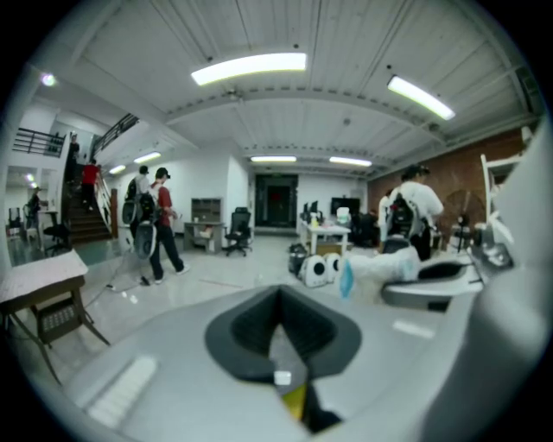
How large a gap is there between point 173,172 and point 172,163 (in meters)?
0.275

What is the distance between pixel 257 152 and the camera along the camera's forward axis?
3.436m

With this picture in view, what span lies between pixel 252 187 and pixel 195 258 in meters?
3.199

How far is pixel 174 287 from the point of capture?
4.311ft

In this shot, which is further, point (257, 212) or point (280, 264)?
point (257, 212)

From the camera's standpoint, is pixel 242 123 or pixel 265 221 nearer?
pixel 242 123

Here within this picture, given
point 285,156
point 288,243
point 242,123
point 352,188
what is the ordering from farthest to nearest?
point 352,188 → point 288,243 → point 285,156 → point 242,123

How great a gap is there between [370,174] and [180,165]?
650.4 centimetres

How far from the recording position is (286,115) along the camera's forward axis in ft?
6.707

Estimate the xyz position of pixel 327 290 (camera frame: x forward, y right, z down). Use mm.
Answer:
(1478, 650, 896)

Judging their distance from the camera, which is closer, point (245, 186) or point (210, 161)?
point (210, 161)

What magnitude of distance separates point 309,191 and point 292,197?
70.3 cm

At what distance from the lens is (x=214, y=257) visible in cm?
244.4

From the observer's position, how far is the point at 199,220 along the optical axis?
2.909 meters

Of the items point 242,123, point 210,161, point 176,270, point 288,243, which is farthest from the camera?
point 288,243

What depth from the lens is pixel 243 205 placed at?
3846 mm

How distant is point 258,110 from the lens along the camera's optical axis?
74.96 inches

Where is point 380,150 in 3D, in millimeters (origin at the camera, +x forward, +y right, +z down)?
(2829, 2922, -1973)

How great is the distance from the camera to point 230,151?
9.288ft

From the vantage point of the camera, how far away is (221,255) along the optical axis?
264.6cm

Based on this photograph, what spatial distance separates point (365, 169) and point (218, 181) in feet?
15.725

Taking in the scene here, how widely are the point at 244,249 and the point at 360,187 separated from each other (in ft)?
16.170

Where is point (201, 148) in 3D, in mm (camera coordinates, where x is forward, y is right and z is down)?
(2837, -1939, -1876)
